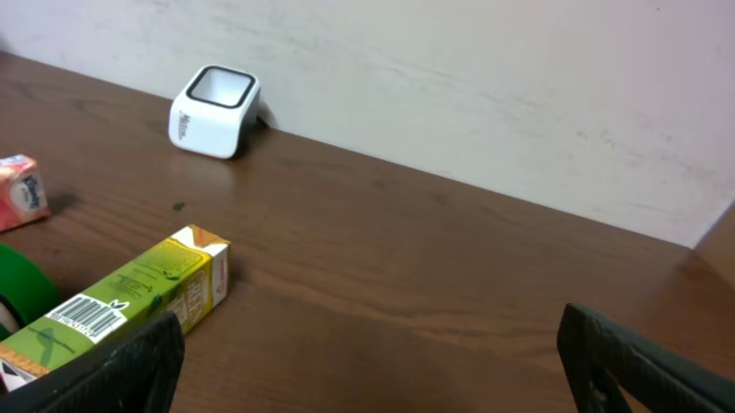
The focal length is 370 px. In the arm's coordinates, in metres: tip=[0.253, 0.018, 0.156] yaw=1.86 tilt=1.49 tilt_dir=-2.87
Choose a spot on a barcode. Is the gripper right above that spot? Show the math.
Barcode: at (85, 314)
Where the gripper would land: below the image
Offset right in the image ≈ -0.128 m
Offset up in the image ≈ 0.077 m
Image right, in the arm's axes = (cos(yaw), sin(yaw)) = (cos(1.86), sin(1.86)) = (-0.285, 0.958)
Image up, in the arm's axes = (-sin(yaw), cos(yaw)) = (-0.958, -0.285)
Move = offset right × image right + offset up × image up = -0.128 × (-0.285, 0.958) + 0.077 × (-0.958, -0.285) = (-0.037, -0.145) m
New position = tip + move = (0.253, 0.018) + (-0.037, -0.145) = (0.216, -0.127) m
Length of the move = √((-0.037)² + (-0.145)²) = 0.150 m
Lined up (within 0.02 m)? 0.150 ≥ 0.02, so no
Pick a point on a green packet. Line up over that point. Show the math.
Green packet: at (175, 279)
Where the gripper would land: below the image
Offset right in the image ≈ -0.098 m
Offset up in the image ≈ 0.114 m
Image right, in the arm's axes = (cos(yaw), sin(yaw)) = (cos(1.86), sin(1.86)) = (-0.285, 0.958)
Image up, in the arm's axes = (-sin(yaw), cos(yaw)) = (-0.958, -0.285)
Move = offset right × image right + offset up × image up = -0.098 × (-0.285, 0.958) + 0.114 × (-0.958, -0.285) = (-0.081, -0.126) m
New position = tip + move = (0.253, 0.018) + (-0.081, -0.126) = (0.172, -0.108) m
Length of the move = √((-0.081)² + (-0.126)²) = 0.150 m
Lined up before the move (within 0.02 m)? 0.150 ≥ 0.02, so no
